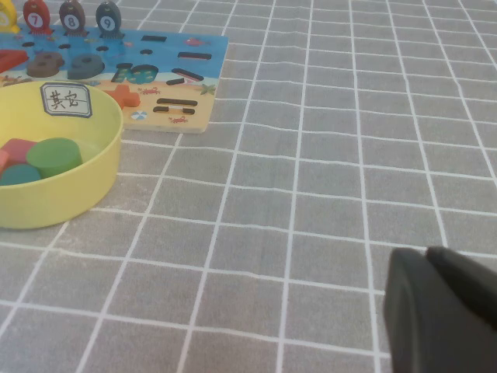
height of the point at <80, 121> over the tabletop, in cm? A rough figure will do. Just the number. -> 2
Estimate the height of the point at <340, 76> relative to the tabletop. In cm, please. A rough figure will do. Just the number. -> 0
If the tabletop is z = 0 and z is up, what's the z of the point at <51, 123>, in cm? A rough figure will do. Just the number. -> 2
